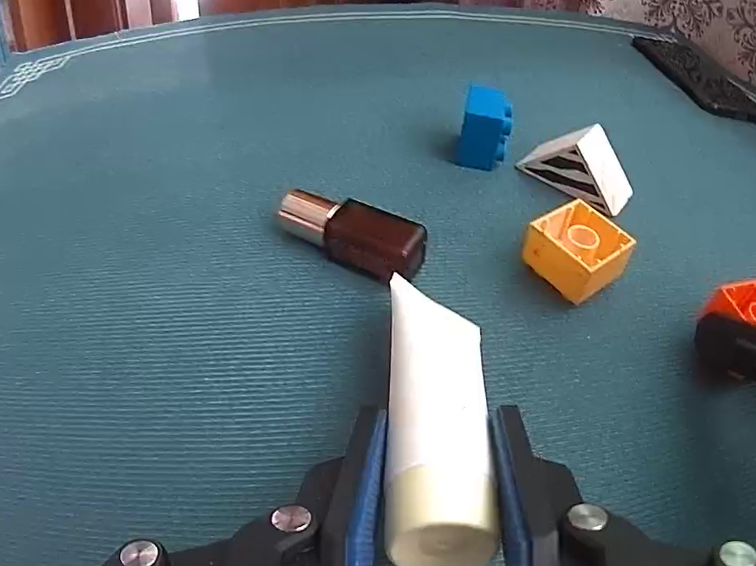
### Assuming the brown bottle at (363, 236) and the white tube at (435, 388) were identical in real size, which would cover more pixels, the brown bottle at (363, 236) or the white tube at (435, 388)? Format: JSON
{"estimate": "the white tube"}

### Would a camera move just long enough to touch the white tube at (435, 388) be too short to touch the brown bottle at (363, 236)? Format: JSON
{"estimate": "yes"}

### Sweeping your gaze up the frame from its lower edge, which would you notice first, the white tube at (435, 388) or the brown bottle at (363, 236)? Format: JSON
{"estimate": "the white tube"}

